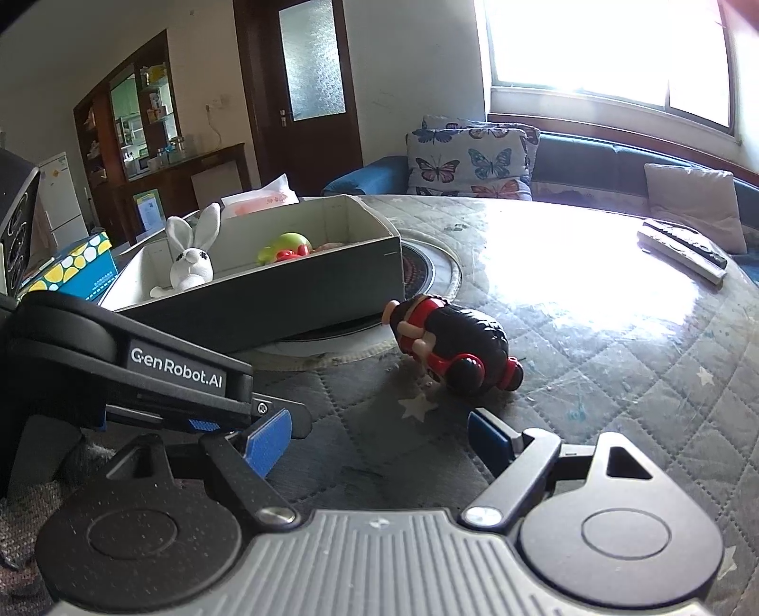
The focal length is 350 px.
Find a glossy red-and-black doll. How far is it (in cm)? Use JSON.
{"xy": [462, 345], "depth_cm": 19.3}
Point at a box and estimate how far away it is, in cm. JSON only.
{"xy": [249, 306], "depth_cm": 26.9}
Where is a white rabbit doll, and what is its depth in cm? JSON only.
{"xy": [190, 270], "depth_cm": 33.2}
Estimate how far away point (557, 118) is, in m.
1.66
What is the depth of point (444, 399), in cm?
22.5
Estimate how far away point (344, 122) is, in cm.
209.1
